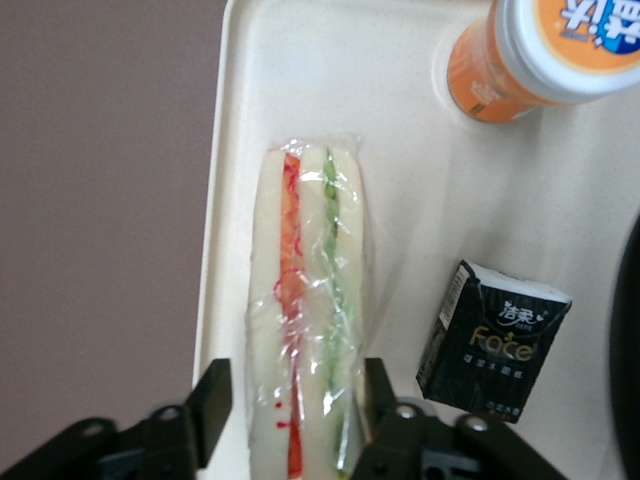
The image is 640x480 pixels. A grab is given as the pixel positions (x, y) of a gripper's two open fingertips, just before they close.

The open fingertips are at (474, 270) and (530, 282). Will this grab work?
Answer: No

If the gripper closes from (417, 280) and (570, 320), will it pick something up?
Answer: Yes

